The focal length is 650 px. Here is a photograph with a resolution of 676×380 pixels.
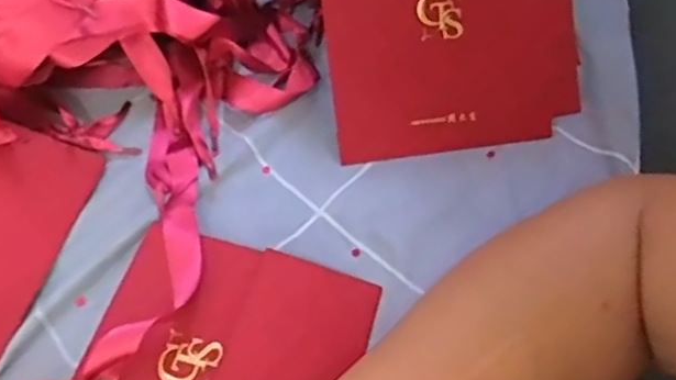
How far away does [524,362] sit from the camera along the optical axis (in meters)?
0.28

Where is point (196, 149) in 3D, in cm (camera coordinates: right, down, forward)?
(-8.9, -2.6, 41.6)

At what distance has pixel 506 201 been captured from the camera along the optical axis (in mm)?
399

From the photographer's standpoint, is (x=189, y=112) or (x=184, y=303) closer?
(x=184, y=303)

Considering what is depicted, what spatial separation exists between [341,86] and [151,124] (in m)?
0.14

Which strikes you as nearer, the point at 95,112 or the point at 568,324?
the point at 568,324

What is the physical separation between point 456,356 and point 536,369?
34 mm

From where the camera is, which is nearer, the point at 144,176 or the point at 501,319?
the point at 501,319

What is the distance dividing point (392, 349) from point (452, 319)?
0.03 meters

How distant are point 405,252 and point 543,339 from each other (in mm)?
116

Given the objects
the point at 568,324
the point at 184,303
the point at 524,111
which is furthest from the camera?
the point at 524,111

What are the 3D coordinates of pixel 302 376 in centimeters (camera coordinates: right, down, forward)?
(-1.8, 9.9, 35.3)

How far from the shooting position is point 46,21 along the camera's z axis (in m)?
0.39

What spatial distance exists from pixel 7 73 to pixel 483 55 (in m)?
0.29

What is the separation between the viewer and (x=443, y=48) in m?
0.40

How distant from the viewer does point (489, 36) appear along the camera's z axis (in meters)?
0.40

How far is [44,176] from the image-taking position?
41.1 cm

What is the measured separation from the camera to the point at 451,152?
16.49 inches

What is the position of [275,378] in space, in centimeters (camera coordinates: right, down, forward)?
(-3.2, 9.9, 35.2)

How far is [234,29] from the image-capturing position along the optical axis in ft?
1.49

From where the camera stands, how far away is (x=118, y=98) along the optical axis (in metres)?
0.45

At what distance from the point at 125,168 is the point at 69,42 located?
0.09 metres

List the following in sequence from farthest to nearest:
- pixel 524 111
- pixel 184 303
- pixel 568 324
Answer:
1. pixel 524 111
2. pixel 184 303
3. pixel 568 324
